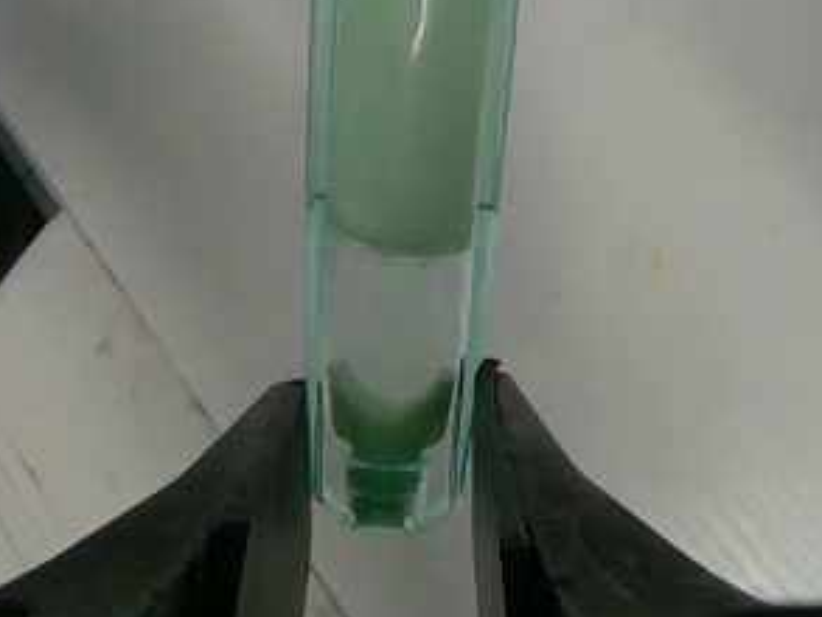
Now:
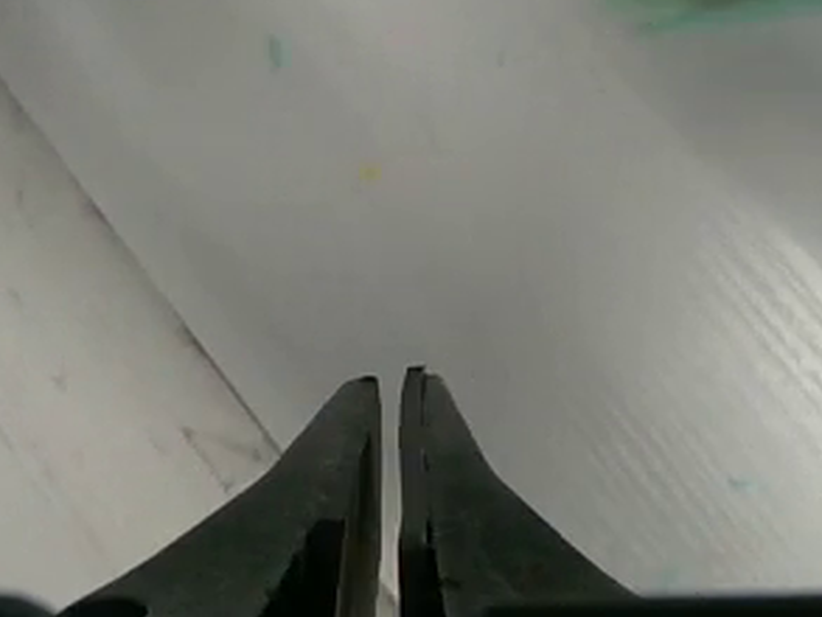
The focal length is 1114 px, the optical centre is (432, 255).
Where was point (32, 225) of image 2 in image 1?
[138, 418]
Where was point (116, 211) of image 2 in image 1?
[219, 406]
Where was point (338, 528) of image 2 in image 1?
on the gripper
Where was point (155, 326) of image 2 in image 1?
hidden
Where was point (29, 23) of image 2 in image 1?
[165, 256]
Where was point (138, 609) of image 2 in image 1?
on the gripper
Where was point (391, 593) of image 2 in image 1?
on the gripper
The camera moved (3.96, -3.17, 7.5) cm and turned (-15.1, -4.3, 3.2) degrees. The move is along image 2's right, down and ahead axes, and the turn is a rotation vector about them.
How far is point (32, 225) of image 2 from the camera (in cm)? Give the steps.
Match in image 1: (138, 418)
Lens distortion: small
With the camera's turn undone = (138, 418) rotated by (15.1, 4.3, -3.2) degrees = (229, 136)
Shift in x = 229 - 32 = 197 px
Pixels from centre = 229 - 432 = -203 px
Depth = (focal length * move right - pixels from centre * move ahead) / shift = (1114 * 3.96 - (-203) * 7.5) / 197 = (4411.44 - (-1522.5)) / 197 = 5933.94 / 197 = 30.1 cm
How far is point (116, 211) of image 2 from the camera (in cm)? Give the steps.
Match in image 1: (219, 406)
Lens distortion: small
With the camera's turn undone = (219, 406) rotated by (15.1, 4.3, -3.2) degrees = (306, 120)
Shift in x = 306 - 116 = 190 px
Pixels from centre = 306 - 432 = -126 px
Depth = (focal length * move right - pixels from centre * move ahead) / shift = (1114 * 3.96 - (-126) * 7.5) / 190 = (4411.44 - (-945)) / 190 = 5356.44 / 190 = 28.2 cm
